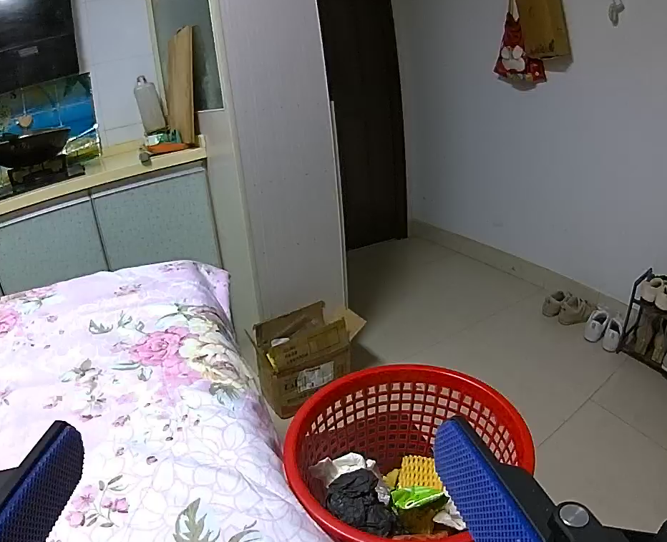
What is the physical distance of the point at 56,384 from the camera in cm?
38.2

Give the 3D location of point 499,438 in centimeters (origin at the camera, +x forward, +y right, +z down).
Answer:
(36.0, 15.5, 14.6)

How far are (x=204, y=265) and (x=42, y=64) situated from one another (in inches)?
51.59

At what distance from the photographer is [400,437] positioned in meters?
0.44

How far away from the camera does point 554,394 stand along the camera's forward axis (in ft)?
4.29

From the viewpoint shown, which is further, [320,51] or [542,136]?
[542,136]

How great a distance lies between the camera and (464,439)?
100mm

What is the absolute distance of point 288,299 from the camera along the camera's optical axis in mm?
1368

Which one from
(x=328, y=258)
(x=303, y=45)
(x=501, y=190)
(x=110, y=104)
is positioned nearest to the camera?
(x=303, y=45)

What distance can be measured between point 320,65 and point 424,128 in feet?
4.47

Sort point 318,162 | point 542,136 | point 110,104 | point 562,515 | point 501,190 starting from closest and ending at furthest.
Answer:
point 562,515 → point 318,162 → point 110,104 → point 542,136 → point 501,190

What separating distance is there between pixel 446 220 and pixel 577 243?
0.85 m

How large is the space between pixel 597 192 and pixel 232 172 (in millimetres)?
1502

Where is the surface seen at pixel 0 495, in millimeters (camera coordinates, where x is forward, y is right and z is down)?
(60, -64, 44)

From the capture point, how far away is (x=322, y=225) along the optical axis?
1349 mm

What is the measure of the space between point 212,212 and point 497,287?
1369 mm

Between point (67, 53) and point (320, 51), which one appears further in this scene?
point (67, 53)

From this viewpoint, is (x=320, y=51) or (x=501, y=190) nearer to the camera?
(x=320, y=51)

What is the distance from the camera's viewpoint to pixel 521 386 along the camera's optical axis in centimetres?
136.7

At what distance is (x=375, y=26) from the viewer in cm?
219.8

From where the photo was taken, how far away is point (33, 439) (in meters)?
0.31

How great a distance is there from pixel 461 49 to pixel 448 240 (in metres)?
1.08

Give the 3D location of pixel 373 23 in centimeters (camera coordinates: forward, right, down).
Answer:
(218.7, 27.1, -137.9)
